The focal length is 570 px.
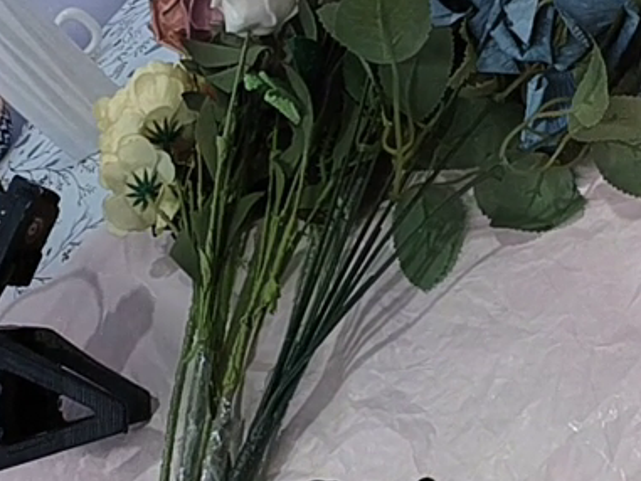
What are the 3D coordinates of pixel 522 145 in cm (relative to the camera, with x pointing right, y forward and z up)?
(8.3, 22.3, 3.9)

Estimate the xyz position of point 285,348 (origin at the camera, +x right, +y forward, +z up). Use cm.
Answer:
(-1.5, 23.0, -4.4)

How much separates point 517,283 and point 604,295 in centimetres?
3.7

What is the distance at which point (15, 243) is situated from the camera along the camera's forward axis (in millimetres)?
260

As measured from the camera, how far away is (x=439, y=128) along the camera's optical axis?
0.769 feet

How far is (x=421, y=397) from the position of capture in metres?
0.217

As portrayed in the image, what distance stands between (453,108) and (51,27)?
373mm

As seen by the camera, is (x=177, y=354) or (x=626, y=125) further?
(x=177, y=354)

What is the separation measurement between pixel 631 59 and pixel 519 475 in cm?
16.5

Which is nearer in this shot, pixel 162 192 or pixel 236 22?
pixel 236 22

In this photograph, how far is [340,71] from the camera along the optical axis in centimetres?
26.1

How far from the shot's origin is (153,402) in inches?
11.23

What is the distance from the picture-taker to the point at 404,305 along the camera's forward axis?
0.244m

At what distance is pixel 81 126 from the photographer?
0.475 meters

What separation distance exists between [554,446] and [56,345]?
0.788ft

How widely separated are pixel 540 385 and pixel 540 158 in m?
0.093

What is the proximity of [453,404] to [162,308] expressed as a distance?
0.182m

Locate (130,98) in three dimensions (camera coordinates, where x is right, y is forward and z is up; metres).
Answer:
(-0.106, 0.300, 0.078)

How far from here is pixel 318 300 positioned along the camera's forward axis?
239 mm

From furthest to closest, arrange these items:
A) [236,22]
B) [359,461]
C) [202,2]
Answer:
[202,2], [236,22], [359,461]

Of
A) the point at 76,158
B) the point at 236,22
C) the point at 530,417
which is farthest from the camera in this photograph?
the point at 76,158

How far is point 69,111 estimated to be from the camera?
461 millimetres

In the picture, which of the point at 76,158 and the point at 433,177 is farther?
the point at 76,158
